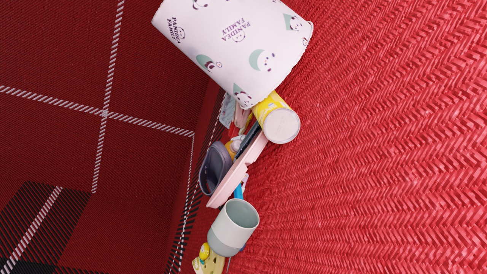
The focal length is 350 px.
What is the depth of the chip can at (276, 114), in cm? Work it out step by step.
Edges: (262, 100), (293, 139)
Physical size parallel to the image plane ~ 10.3 cm
Apparent size = sqrt((293 - 262)**2 + (139 - 100)**2) = 50 px
Depth = focal length * physical size / apparent size = 350 * 10.3 / 50 = 72.1 cm
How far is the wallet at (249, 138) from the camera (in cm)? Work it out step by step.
Edges: (259, 124), (234, 159)
Physical size parallel to the image plane ~ 10.0 cm
Apparent size = sqrt((259 - 234)**2 + (159 - 124)**2) = 43 px
Depth = focal length * physical size / apparent size = 350 * 10.0 / 43 = 81.4 cm
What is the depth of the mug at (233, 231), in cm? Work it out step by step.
Edges: (248, 202), (216, 253)
Physical size parallel to the image plane ~ 13.2 cm
Apparent size = sqrt((248 - 216)**2 + (253 - 202)**2) = 60 px
Depth = focal length * physical size / apparent size = 350 * 13.2 / 60 = 77.0 cm
